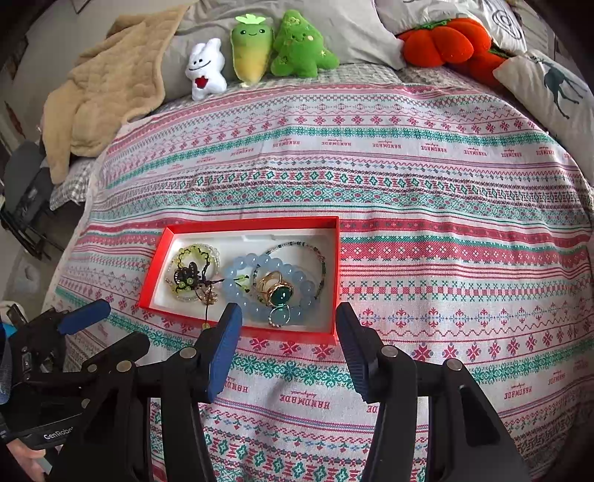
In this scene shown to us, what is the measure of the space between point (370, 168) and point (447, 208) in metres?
0.111

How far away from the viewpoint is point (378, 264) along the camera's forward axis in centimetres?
21.0

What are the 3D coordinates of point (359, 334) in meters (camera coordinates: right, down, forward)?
(0.028, 0.034, 0.085)

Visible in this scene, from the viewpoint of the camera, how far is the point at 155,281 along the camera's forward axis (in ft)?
0.667

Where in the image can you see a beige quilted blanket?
[111, 85]

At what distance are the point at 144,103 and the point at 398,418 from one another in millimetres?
918

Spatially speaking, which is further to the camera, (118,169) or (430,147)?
(118,169)

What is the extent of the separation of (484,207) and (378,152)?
0.161 meters

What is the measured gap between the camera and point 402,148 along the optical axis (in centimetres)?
26.8

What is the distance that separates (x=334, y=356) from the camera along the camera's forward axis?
0.173 meters

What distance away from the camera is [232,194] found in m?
0.280

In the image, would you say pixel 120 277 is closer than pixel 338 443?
No

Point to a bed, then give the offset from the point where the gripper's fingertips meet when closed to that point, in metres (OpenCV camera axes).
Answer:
[408,178], offset (0.147, -0.127, 0.119)

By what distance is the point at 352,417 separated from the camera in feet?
0.468

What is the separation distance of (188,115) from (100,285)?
37.7cm

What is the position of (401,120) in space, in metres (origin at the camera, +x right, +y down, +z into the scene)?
(0.167, -0.196, 0.273)

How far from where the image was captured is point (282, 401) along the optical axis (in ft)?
0.532

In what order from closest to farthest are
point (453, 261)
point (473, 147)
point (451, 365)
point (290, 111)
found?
point (451, 365) < point (453, 261) < point (473, 147) < point (290, 111)

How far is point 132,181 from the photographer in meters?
0.383

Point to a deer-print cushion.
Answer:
[553,88]
